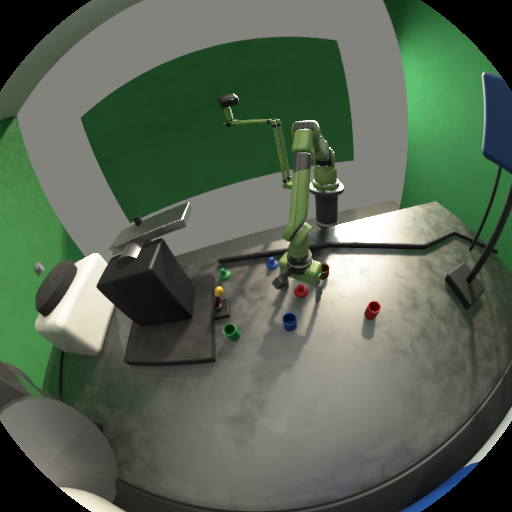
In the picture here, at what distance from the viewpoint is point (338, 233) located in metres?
0.74

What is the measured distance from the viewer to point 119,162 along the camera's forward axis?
9.705 feet

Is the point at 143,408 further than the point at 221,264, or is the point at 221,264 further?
the point at 221,264

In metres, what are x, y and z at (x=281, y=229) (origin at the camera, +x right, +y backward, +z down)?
(0.308, -2.189, -0.320)

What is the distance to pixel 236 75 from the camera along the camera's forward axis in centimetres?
229.9

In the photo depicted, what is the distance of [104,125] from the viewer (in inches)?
89.83

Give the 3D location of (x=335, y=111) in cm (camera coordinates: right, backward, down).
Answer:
(177.3, -292.5, -322.2)

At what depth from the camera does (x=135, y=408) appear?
35.1 centimetres

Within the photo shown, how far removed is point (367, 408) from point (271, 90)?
432.8 centimetres

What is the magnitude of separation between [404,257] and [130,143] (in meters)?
4.64

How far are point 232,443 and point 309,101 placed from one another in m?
4.63

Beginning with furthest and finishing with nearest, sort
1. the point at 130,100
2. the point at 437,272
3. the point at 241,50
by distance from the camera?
the point at 130,100 → the point at 241,50 → the point at 437,272

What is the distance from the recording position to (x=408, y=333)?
0.37 metres

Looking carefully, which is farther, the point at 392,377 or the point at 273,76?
the point at 273,76

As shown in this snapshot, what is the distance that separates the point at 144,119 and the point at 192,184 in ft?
6.24

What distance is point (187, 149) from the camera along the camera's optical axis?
3187mm

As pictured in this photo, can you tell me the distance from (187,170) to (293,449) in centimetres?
427.0

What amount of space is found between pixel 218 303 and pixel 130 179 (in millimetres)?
4348

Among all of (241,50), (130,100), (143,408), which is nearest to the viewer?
(143,408)

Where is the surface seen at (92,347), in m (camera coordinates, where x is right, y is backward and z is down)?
(-0.668, -0.469, 0.374)

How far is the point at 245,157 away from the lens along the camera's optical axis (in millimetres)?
3515

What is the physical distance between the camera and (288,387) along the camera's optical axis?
1.219 ft

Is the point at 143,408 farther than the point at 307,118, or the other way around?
the point at 307,118
